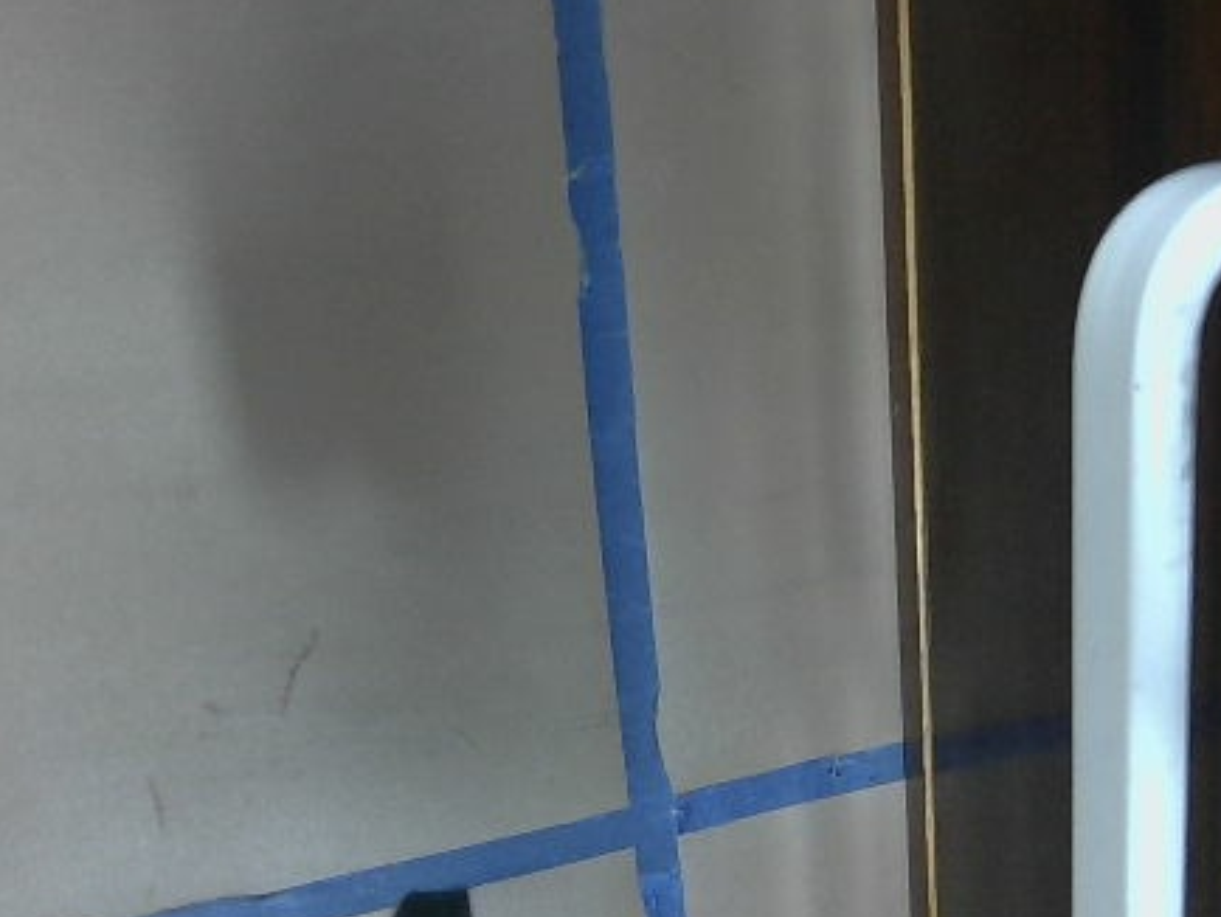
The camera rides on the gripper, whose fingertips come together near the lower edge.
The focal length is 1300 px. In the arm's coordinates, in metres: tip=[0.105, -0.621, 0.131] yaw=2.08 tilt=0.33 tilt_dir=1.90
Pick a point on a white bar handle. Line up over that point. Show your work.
White bar handle: at (1138, 606)
Spot straight below the gripper: (626, 610)
Offset right in the picture ≈ 0.025 m
Offset up in the picture ≈ 0.041 m
Picture right, in the arm's axes = (cos(yaw), sin(yaw)) = (cos(2.08), sin(2.08)) = (-0.487, 0.873)
Picture up, in the arm's axes = (-sin(yaw), cos(yaw)) = (-0.873, -0.487)
Move = offset right × picture right + offset up × picture up = 0.025 × (-0.487, 0.873) + 0.041 × (-0.873, -0.487) = (-0.048, 0.002) m
New position = tip + move = (0.105, -0.621) + (-0.048, 0.002) = (0.057, -0.619) m
Length of the move = √((-0.048)² + 0.002²) = 0.048 m
Already lined up (within 0.02 m)? 0.048 ≥ 0.02, so no
